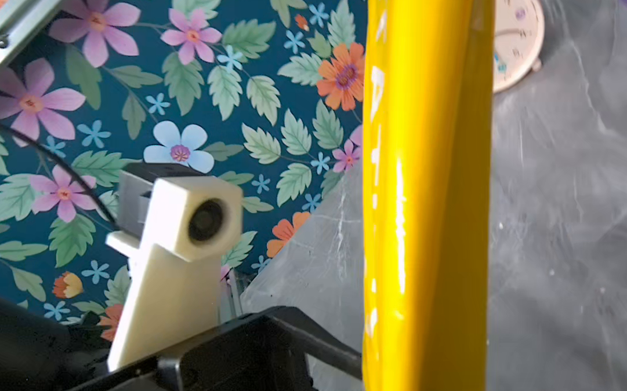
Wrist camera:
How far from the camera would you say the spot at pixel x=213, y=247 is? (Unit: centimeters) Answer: 19.7
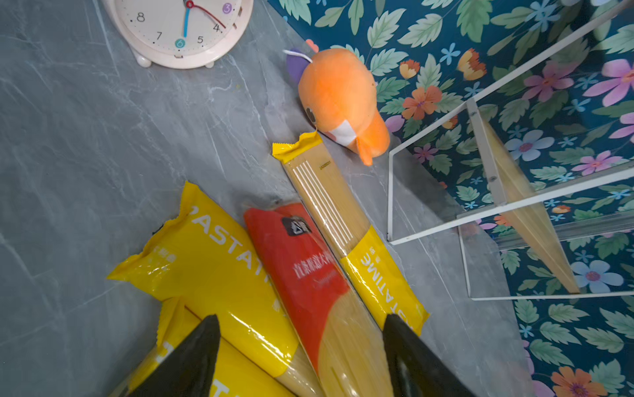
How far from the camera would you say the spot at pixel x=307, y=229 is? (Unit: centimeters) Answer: 22.1
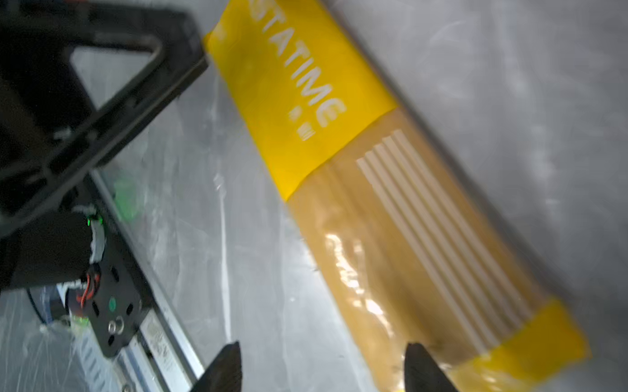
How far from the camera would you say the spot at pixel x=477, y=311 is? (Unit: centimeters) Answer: 12.6
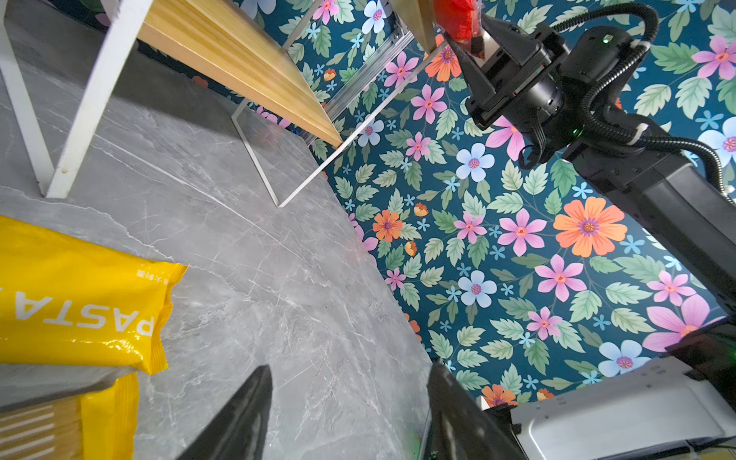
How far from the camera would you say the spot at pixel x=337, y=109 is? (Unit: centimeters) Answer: 78.3
